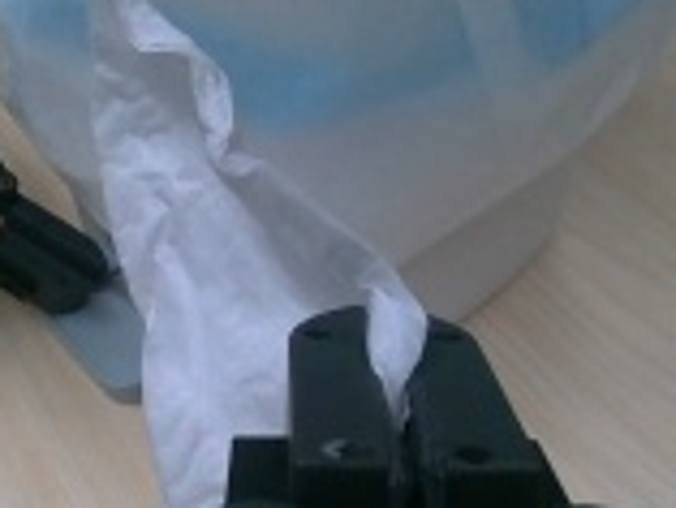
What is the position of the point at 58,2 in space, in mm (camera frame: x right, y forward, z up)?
(-65, 217, 58)

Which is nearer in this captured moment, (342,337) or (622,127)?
(342,337)

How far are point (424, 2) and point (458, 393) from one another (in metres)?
0.132

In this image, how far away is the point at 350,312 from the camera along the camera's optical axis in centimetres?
11.8

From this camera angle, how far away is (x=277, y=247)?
0.445ft

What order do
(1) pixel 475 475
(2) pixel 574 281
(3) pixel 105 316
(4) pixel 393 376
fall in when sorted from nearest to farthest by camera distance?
1. (1) pixel 475 475
2. (4) pixel 393 376
3. (3) pixel 105 316
4. (2) pixel 574 281

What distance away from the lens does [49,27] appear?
225mm

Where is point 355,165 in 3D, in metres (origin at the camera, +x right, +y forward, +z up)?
(0.004, 0.233, 0.021)

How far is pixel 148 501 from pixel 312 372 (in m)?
0.232

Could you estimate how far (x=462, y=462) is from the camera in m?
0.076

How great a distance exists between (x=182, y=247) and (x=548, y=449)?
21.8cm

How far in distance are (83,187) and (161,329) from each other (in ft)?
0.453

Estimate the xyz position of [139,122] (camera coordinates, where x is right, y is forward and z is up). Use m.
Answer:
(-0.030, 0.142, 0.020)

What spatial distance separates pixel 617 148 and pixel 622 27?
0.199 m

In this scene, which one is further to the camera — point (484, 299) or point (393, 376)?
point (484, 299)

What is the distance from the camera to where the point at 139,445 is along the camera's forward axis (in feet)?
1.048

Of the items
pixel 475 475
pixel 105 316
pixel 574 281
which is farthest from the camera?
pixel 574 281

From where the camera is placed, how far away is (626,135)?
43.6 cm

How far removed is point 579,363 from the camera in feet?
1.143

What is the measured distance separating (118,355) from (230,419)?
0.686ft

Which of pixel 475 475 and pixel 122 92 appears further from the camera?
pixel 122 92

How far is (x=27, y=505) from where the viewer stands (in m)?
0.303

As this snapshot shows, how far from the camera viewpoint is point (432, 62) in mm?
216
